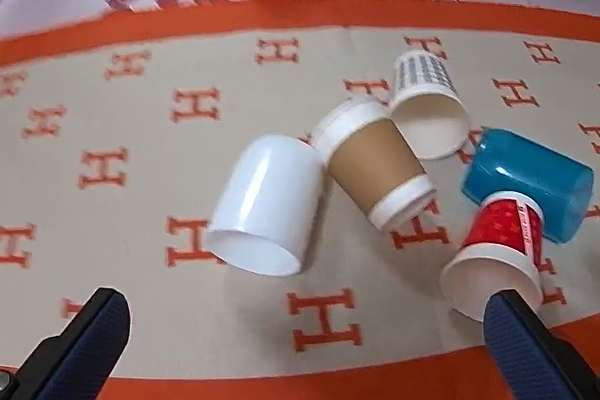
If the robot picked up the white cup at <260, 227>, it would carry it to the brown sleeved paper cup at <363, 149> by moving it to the right in the frame.
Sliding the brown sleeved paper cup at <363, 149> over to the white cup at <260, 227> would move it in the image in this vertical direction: down.
